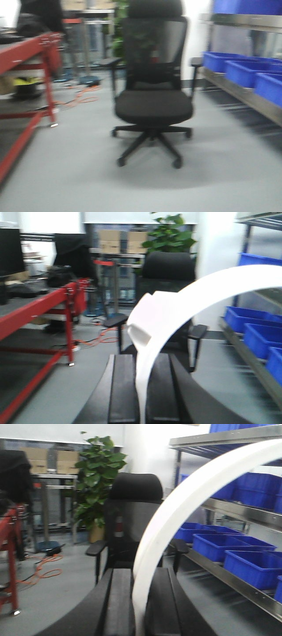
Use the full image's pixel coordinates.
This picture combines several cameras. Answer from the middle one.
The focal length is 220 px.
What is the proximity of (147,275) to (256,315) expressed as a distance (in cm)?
131.8

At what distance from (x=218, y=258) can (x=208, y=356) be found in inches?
40.83

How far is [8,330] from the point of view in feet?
3.803

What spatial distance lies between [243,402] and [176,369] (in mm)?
1909

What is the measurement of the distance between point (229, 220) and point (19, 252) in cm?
188.4

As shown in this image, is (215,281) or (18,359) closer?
(215,281)

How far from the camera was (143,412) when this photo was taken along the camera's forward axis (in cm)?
8.3

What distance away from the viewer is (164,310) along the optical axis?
104mm

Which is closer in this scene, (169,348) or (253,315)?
(169,348)

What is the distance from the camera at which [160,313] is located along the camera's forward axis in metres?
0.108

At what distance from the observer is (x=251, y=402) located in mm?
1696

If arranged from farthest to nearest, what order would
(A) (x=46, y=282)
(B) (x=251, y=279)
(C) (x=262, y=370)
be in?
(A) (x=46, y=282) → (C) (x=262, y=370) → (B) (x=251, y=279)

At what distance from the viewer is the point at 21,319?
1262 millimetres

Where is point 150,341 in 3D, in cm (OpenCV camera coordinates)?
(0.4, 1.2, 8.4)

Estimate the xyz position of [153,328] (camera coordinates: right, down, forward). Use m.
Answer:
(0.006, 0.009, 0.104)

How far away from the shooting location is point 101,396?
7.9 centimetres

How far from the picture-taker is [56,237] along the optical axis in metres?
2.193
